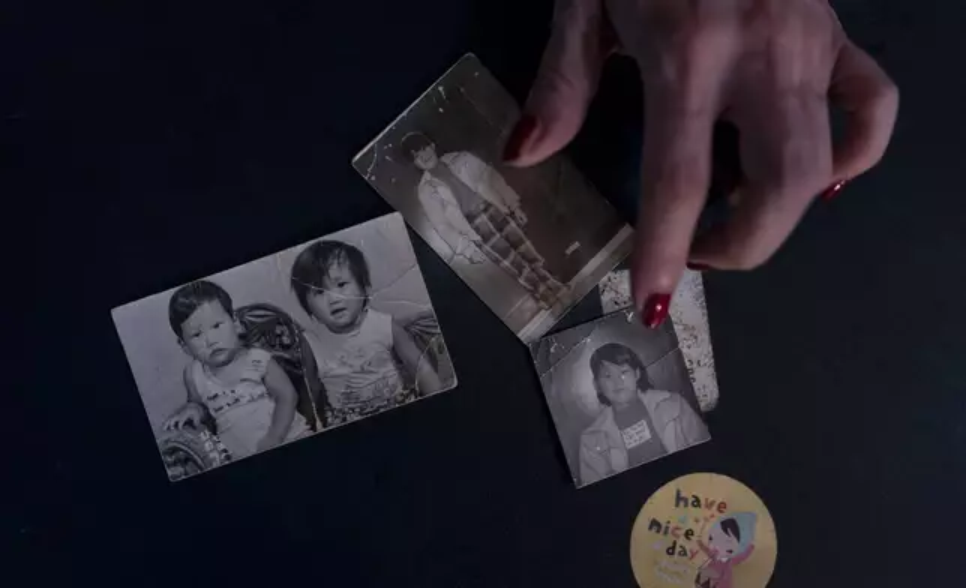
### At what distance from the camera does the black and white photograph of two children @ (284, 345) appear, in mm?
487 mm.

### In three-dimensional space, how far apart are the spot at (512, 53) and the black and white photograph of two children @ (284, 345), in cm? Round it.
13 cm.

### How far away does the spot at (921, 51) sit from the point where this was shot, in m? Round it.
0.51 m.

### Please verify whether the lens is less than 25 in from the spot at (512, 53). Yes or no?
Yes.

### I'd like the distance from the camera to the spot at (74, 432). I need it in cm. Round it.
48 cm.

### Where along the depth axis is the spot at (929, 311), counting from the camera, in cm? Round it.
51 cm.

